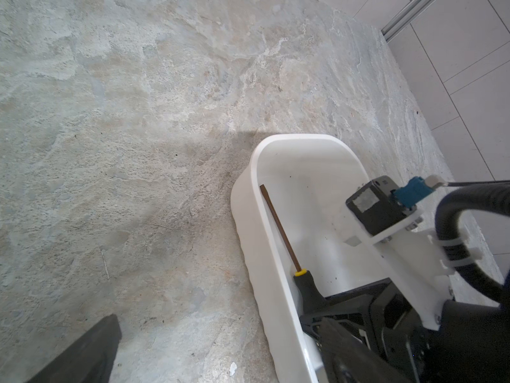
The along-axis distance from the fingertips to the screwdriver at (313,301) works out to 0.084m.
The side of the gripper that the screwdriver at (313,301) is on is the right.
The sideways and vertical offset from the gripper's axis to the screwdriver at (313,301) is 0.089m to the right and 0.100m down.
